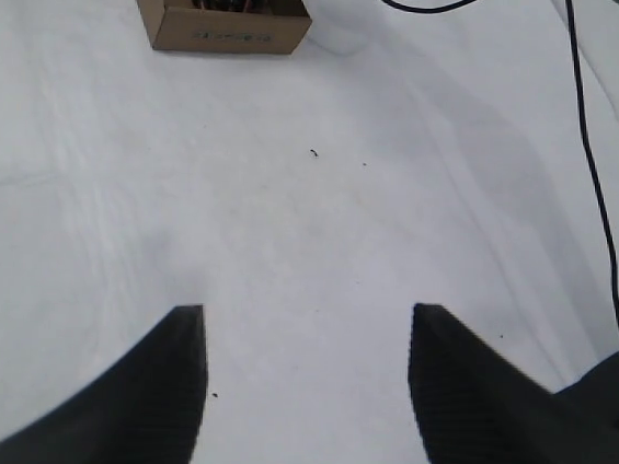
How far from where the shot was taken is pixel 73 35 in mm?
444

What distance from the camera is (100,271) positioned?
38.2cm

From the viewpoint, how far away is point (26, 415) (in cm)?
33.1

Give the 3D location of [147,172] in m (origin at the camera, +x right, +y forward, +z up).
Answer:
(-0.129, 0.428, 0.048)

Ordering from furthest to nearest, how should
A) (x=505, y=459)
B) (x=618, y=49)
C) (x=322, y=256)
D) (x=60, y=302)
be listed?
(x=618, y=49) → (x=322, y=256) → (x=60, y=302) → (x=505, y=459)

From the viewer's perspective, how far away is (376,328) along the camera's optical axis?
472 millimetres

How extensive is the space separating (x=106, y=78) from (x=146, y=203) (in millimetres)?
116

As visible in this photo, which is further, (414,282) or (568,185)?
(568,185)

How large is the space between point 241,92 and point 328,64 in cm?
12.1

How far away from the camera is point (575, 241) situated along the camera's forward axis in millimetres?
650

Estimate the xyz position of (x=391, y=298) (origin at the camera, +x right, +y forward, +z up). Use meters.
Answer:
(0.074, 0.493, -0.059)

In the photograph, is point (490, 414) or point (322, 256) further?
point (322, 256)

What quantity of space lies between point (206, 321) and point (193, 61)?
0.242 m

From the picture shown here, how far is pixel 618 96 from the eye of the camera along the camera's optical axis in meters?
0.820

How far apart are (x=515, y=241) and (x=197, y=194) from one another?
358 millimetres

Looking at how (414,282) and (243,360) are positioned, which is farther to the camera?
(414,282)

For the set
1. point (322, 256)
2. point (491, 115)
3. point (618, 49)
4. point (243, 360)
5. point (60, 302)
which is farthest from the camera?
point (618, 49)

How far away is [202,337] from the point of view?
0.376 feet

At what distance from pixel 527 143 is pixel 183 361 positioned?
0.671 m

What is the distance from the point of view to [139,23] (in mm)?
480

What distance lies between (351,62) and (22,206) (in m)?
0.370

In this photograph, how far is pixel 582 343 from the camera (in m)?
0.585

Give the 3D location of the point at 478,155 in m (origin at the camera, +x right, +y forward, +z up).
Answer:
(0.197, 0.632, 0.089)
